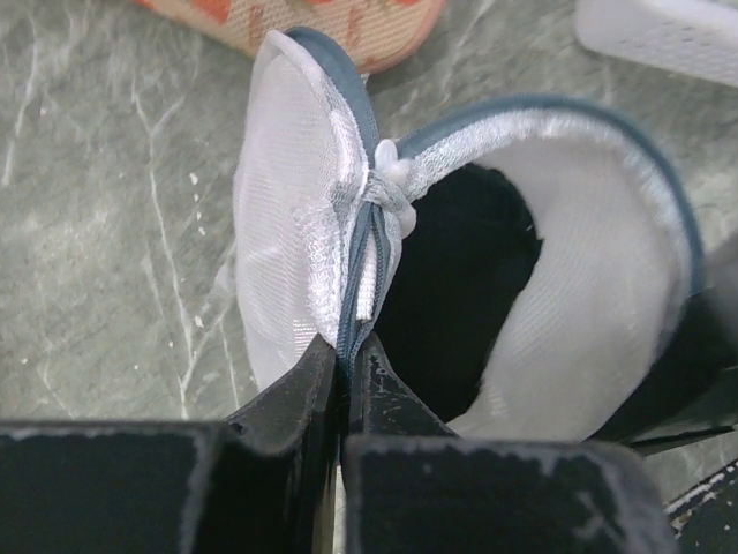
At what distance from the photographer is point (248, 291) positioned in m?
0.162

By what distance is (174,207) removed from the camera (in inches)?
11.31

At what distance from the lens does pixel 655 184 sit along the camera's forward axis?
172 mm

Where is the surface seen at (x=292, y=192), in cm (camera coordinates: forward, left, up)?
(13.7, 2.1, 2.3)

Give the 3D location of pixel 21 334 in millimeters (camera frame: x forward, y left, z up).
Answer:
(274, 193, -32)

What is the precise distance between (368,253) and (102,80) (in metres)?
0.245

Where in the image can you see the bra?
[451,277]

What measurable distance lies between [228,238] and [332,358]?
0.196 m

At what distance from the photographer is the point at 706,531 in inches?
12.83

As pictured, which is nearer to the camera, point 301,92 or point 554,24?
point 301,92

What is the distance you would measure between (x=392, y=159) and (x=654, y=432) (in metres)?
0.126

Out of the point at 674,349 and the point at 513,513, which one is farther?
the point at 674,349

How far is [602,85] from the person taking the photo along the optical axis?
12.81 inches

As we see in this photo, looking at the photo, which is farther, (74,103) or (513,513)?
(74,103)

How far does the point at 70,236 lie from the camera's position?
11.00 inches

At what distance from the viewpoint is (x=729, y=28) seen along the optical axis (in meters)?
0.221

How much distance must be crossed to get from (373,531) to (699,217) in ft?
1.243

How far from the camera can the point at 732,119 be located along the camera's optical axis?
0.338 meters

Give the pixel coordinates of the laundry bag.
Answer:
[290,231]
